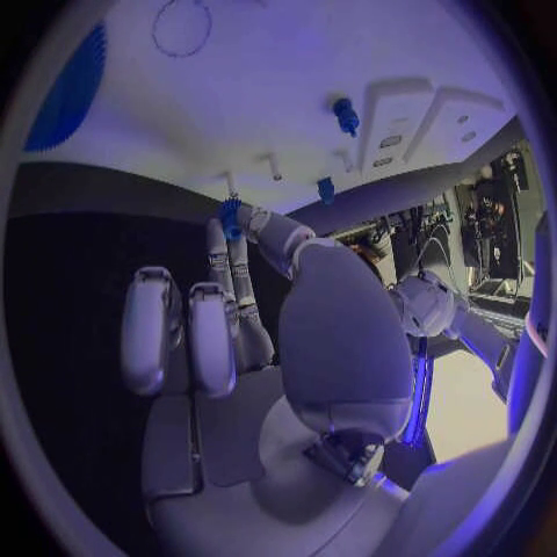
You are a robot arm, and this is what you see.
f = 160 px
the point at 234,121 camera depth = 0.078 meters
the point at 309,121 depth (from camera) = 0.090 meters
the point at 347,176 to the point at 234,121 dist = 0.164 meters
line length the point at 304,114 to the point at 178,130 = 0.083 meters
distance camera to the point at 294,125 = 0.093 meters
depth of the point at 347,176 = 0.181 meters
